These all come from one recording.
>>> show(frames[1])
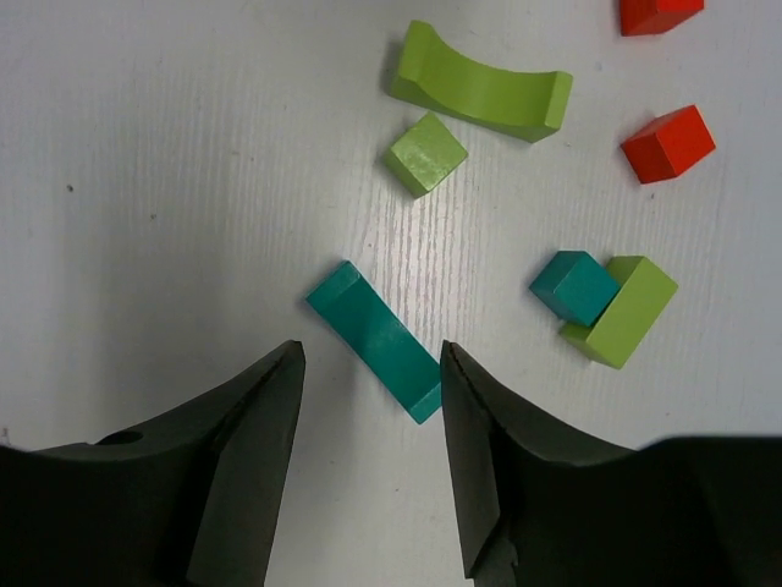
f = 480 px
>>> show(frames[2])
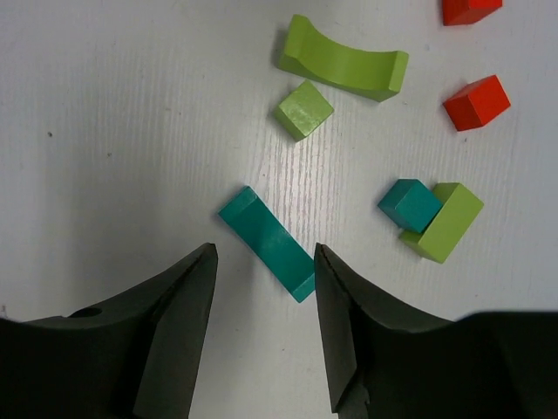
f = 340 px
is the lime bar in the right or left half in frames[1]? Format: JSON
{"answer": "right"}

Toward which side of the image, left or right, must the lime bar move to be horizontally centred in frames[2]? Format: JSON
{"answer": "left"}

